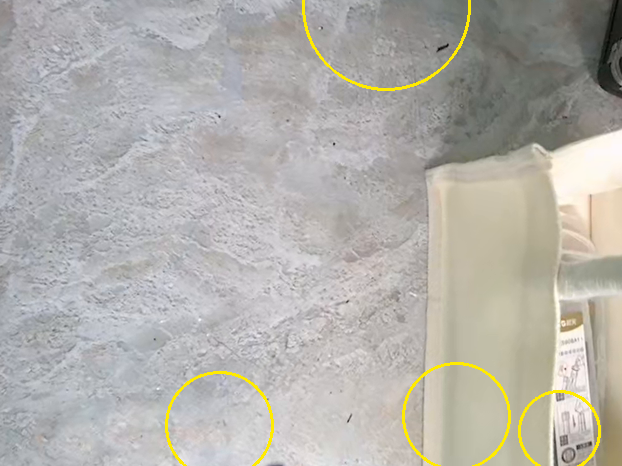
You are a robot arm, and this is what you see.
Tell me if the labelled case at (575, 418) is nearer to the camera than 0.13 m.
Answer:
no
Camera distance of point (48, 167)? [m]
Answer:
0.355 m
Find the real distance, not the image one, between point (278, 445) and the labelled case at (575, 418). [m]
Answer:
0.171 m
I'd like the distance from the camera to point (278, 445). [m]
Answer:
0.355 m
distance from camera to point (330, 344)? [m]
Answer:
0.357 m
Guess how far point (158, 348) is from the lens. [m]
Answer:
0.353 m
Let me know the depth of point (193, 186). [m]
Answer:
0.356 m
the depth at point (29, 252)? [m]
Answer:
0.353 m
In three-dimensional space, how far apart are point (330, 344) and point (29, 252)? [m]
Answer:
0.161 m
